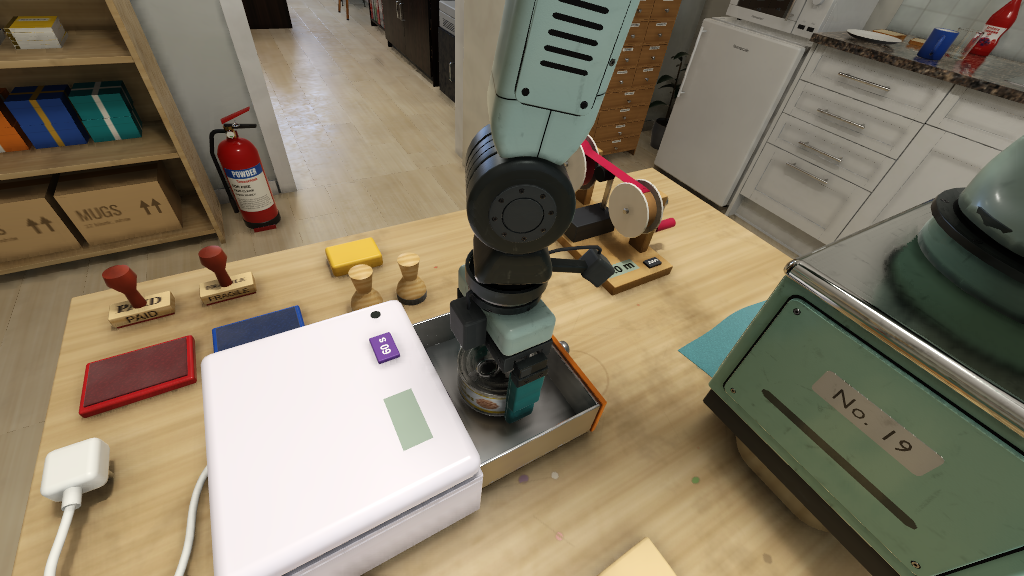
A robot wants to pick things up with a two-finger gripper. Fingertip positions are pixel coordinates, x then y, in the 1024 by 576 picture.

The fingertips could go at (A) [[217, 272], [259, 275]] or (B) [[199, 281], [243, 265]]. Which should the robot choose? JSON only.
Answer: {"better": "B", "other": "finger_hits_object"}

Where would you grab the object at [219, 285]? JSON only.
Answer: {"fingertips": [[197, 275], [242, 267]]}

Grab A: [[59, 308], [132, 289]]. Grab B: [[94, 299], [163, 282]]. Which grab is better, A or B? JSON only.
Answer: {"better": "B", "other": "finger_hits_object"}

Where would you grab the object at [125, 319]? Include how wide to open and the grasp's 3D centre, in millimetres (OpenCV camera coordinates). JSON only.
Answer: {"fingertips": [[100, 308], [155, 274]], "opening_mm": 64, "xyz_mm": [-440, 3, 482]}

